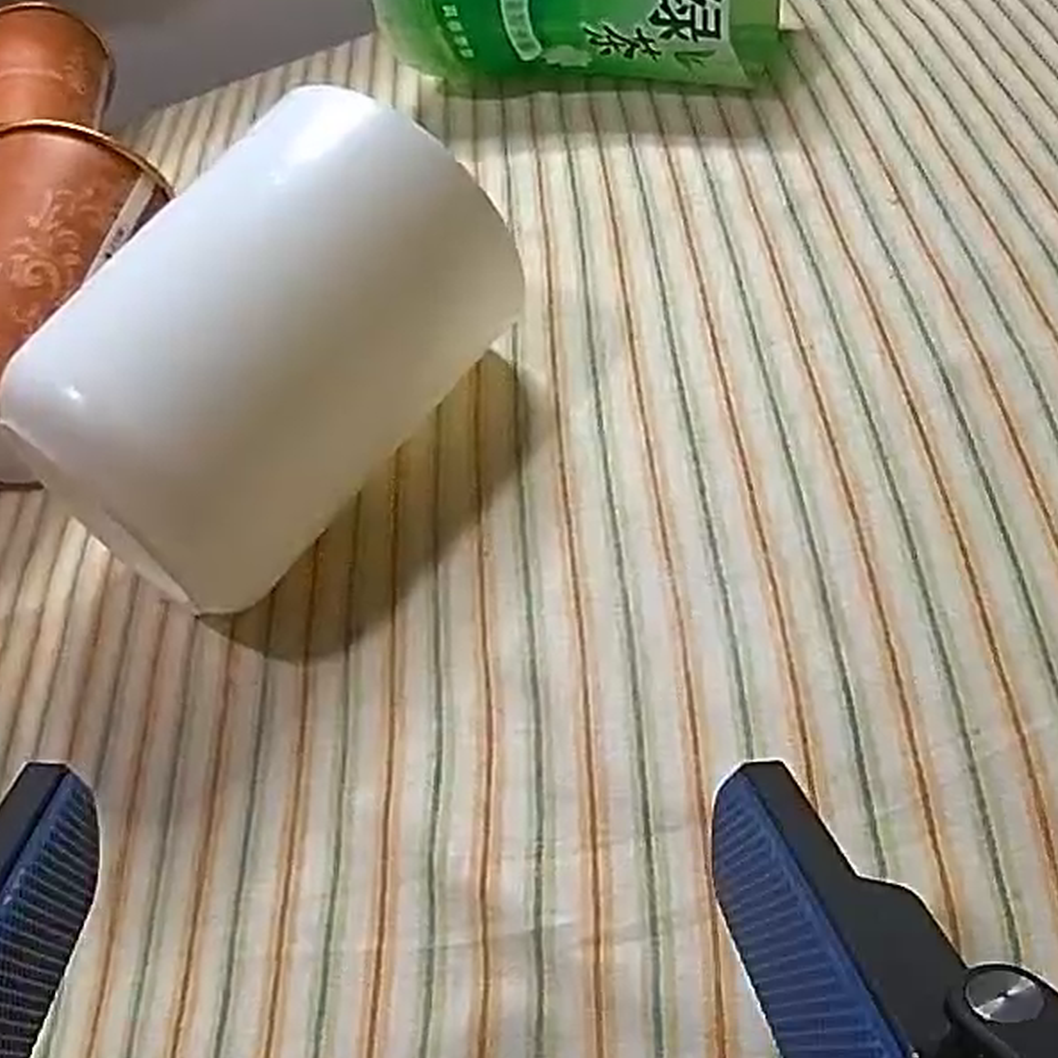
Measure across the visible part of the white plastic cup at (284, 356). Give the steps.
Actual span ≈ 6.7 cm
Edges: (148, 221), (386, 458)
Span in the image = √((386 - 148)² + (458 - 221)²) = 336 px
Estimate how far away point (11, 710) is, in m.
0.239
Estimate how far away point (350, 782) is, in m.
0.197
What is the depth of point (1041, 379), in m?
0.195
